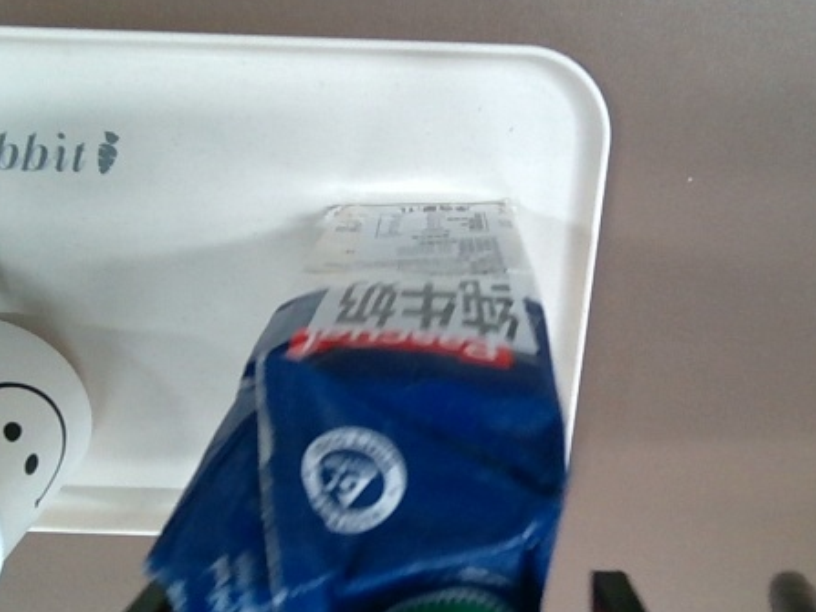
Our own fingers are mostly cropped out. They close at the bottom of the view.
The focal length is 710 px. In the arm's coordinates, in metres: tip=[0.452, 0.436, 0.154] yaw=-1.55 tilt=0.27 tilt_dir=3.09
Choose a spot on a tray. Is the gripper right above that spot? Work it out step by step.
Tray: at (214, 218)
Where the gripper would land: (415, 335)
Gap right in the image ≈ -0.079 m
Gap up in the image ≈ 0.053 m
Image right, in the arm's axes = (cos(yaw), sin(yaw)) = (cos(-1.55), sin(-1.55)) = (0.021, -1.000)
Image up, in the arm's axes = (-sin(yaw), cos(yaw)) = (1.000, 0.021)
Move = gap right · image right + gap up · image up = -0.079 · (0.021, -1.000) + 0.053 · (1.000, 0.021) = (0.051, 0.080) m
New position = tip + move = (0.452, 0.436) + (0.051, 0.080) = (0.503, 0.516) m
Distance to move = √(0.051² + 0.080²) = 0.095 m
Lined up (within 0.02 m)? 0.095 ≥ 0.02, so no
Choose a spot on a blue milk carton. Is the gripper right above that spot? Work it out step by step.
Blue milk carton: at (397, 455)
Where the gripper would land: (415, 335)
Gap right in the image ≈ 0.005 m, after correcting for the viewing angle (in raw pixels, the point is left of the landing spot)
Gap up in the image ≈ 0.052 m, after correcting for the viewing angle (in raw pixels, the point is below the landing spot)
Image right, in the arm's axes = (cos(yaw), sin(yaw)) = (cos(-1.55), sin(-1.55)) = (0.021, -1.000)
Image up, in the arm's axes = (-sin(yaw), cos(yaw)) = (1.000, 0.021)
Move = gap right · image right + gap up · image up = 0.005 · (0.021, -1.000) + 0.052 · (1.000, 0.021) = (0.052, -0.004) m
New position = tip + move = (0.452, 0.436) + (0.052, -0.004) = (0.504, 0.432) m
Distance to move = √(0.052² + (-0.004)²) = 0.052 m
Lined up (within 0.02 m)? 0.052 ≥ 0.02, so no
